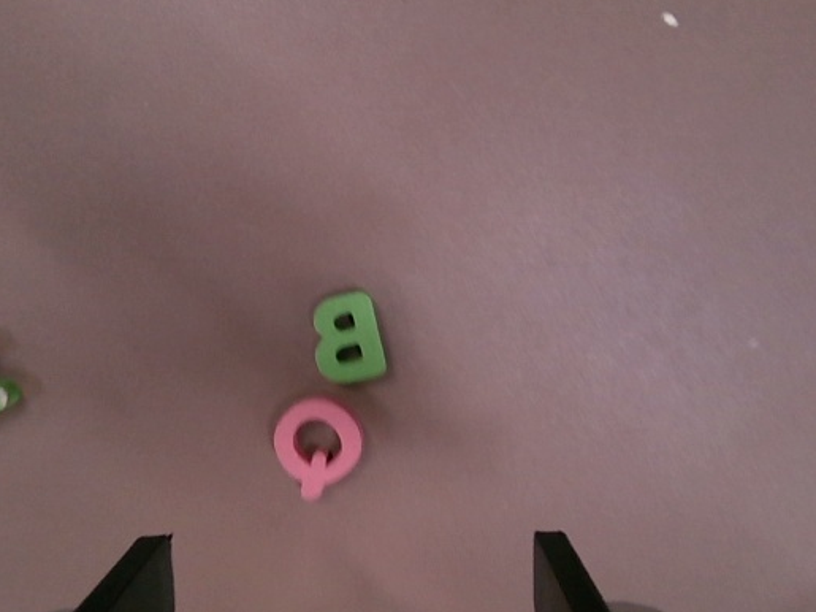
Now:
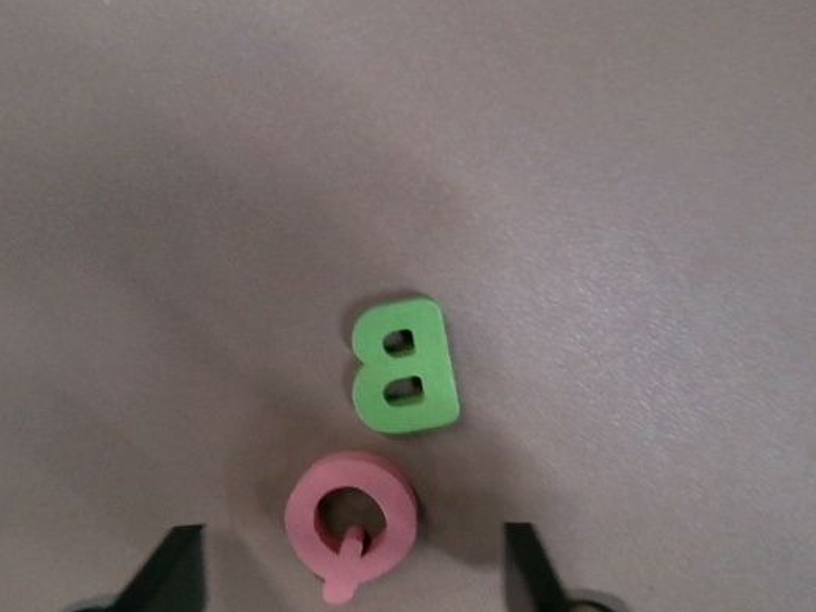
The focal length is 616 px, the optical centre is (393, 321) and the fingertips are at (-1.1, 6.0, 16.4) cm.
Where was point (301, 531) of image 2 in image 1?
[285, 450]
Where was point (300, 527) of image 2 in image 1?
[283, 447]
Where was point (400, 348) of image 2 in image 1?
[345, 325]
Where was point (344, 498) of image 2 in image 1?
[313, 425]
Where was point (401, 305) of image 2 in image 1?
[345, 297]
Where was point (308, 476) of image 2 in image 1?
[288, 413]
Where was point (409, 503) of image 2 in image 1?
[356, 430]
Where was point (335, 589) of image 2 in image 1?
[308, 489]
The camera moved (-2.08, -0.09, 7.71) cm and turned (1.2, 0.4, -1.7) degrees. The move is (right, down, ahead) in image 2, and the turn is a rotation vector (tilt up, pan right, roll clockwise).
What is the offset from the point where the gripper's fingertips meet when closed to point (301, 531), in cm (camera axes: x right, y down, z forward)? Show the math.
Match in image 1: (285, 450)
Lens distortion: small
Without the rotation = (285, 450) rotated by (-1.2, -0.4, 1.7) degrees = (276, 460)
Parallax in y = 460 − 531 = -71 px
Pixels from centre = 460 − 321 = 139 px
Depth = (focal length × move down − pixels from centre × move ahead) ÷ parallax = (616 × (-0.09) − 139 × 7.71) ÷ (-71) = (-55.44 − 1071.69) ÷ (-71) = -1127.13 ÷ (-71) = 15.9 cm
Right of the camera = (x − centre x) × depth ÷ focal length = (301 − 393) × 15.9 ÷ 616 = -2.4 cm
Down from the camera = (y − centre y) × depth ÷ focal length = (531 − 321) × 15.9 ÷ 616 = 5.4 cm
From the fingertips = (right, down, depth) − fingertips = (-2.4, 5.4, 15.9) − (-1.1, 6.0, 16.4) = (-1.3, -0.6, -0.5) cm
Is that point where the fingertips would close? yes
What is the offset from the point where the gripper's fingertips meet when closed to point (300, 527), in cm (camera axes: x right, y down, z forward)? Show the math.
Match in image 1: (283, 447)
Lens distortion: small
Without the rotation = (283, 447) rotated by (-1.2, -0.4, 1.7) degrees = (274, 457)
Parallax in y = 457 − 527 = -70 px
Pixels from centre = 457 − 321 = 136 px
Depth = (focal length × move down − pixels from centre × move ahead) ÷ parallax = (616 × (-0.09) − 136 × 7.71) ÷ (-70) = (-55.44 − 1048.56) ÷ (-70) = -1104 ÷ (-70) = 15.8 cm
Right of the camera = (x − centre x) × depth ÷ focal length = (300 − 393) × 15.8 ÷ 616 = -2.4 cm
Down from the camera = (y − centre y) × depth ÷ focal length = (527 − 321) × 15.8 ÷ 616 = 5.3 cm
From the fingertips = (right, down, depth) − fingertips = (-2.4, 5.3, 15.8) − (-1.1, 6.0, 16.4) = (-1.3, -0.7, -0.6) cm
Is that point where the fingertips would close? yes
